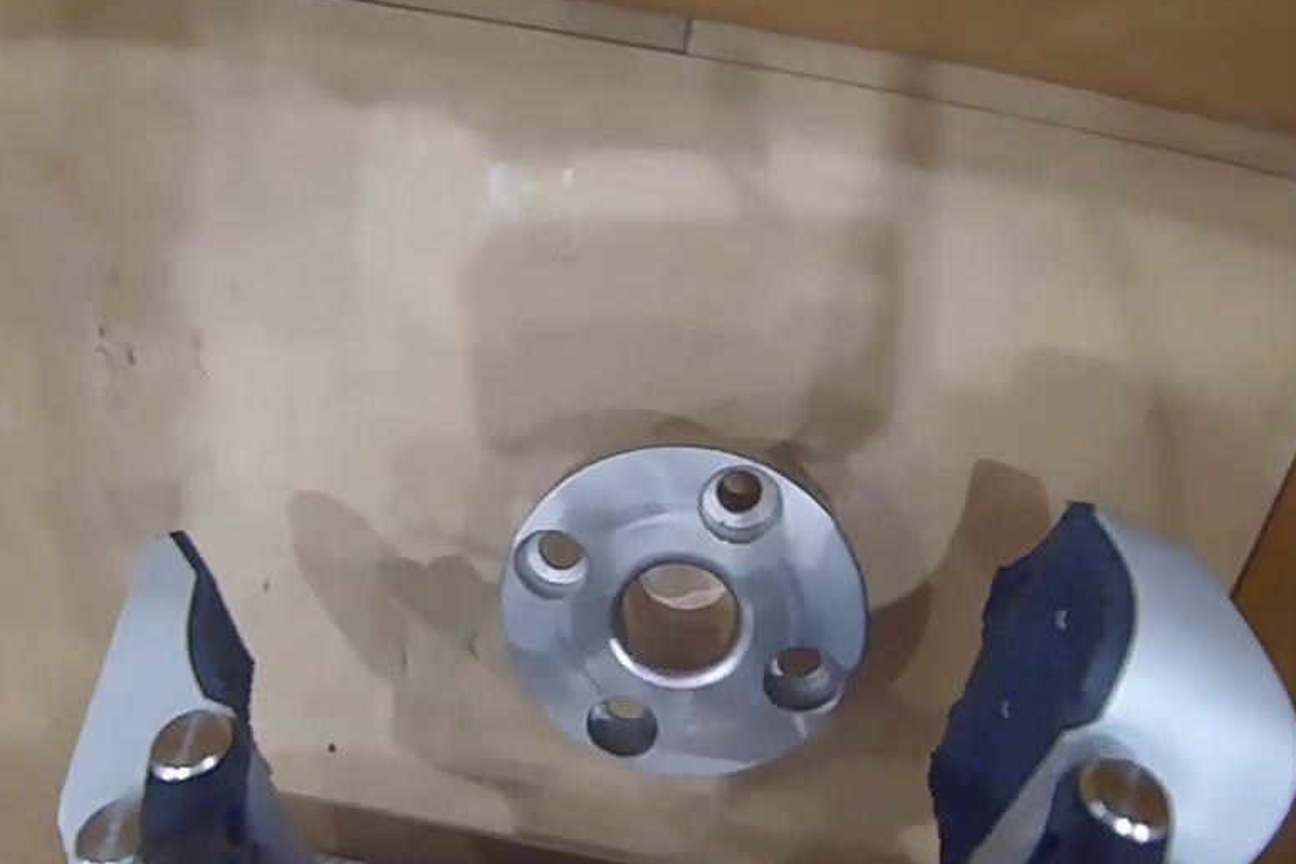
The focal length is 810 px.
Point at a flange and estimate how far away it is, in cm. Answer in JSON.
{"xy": [684, 601], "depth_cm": 12.9}
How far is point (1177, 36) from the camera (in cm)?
8.1
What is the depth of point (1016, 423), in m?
0.127
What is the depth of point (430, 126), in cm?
12.3
